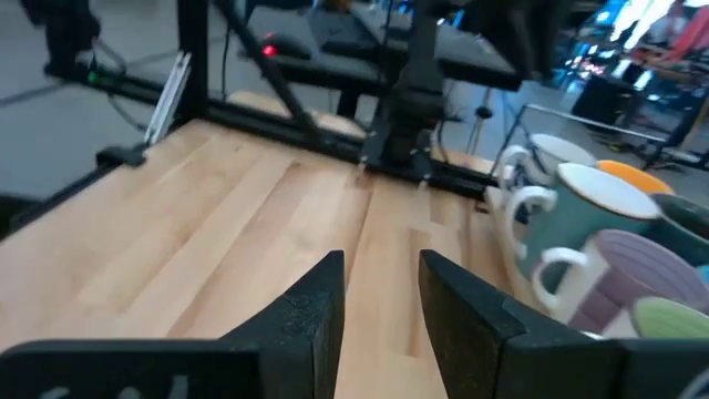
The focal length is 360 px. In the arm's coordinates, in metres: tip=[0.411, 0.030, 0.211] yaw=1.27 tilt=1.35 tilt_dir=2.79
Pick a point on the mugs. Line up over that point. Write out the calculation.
Mugs: pixel (598, 211)
Going straight down, the gripper lands: below the picture
Error right in the picture: about 0.245 m
Error up in the picture: about 0.196 m
Picture right, in the arm's axes = (cos(yaw), sin(yaw)) = (cos(1.27), sin(1.27)) = (0.296, 0.955)
Picture up, in the arm's axes = (-sin(yaw), cos(yaw)) = (-0.955, 0.296)
Move = error right * picture right + error up * picture up = 0.245 * (0.296, 0.955) + 0.196 * (-0.955, 0.296) = (-0.115, 0.292) m
Goal = tip + move = (0.411, 0.030) + (-0.115, 0.292) = (0.296, 0.322) m
Distance to move = sqrt((-0.115)^2 + 0.292^2) = 0.314 m
Lined up to begin with (within 0.02 m)? 0.314 >= 0.02, so no
